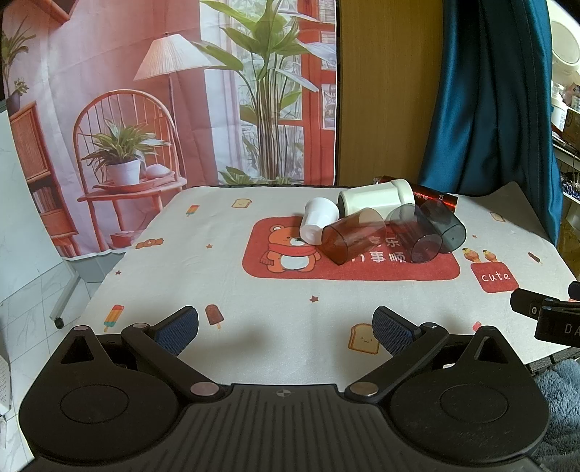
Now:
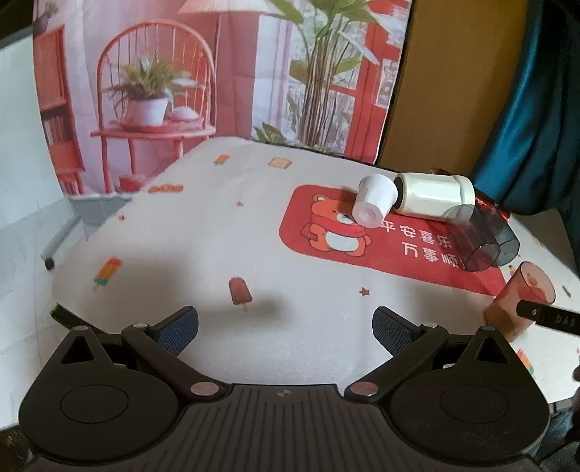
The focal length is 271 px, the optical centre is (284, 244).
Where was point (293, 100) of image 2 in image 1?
[248, 141]
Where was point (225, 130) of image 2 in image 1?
[195, 179]
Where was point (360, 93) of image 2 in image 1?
[307, 121]
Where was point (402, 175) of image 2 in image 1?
[344, 192]
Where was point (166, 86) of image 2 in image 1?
[136, 149]
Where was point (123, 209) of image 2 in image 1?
[117, 266]
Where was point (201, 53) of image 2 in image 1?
[160, 114]
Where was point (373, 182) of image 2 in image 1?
[313, 206]
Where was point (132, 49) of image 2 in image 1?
[100, 118]
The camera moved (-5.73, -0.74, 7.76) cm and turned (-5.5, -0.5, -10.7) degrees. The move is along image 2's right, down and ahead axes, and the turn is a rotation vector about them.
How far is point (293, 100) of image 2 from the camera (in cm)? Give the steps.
Same point in image 1: (248, 141)
Lens distortion: too large to triangulate
Estimated depth ~ 65.2 cm
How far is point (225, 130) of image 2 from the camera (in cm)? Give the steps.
Same point in image 1: (195, 179)
Lens distortion: too large to triangulate
Estimated depth ~ 71.8 cm
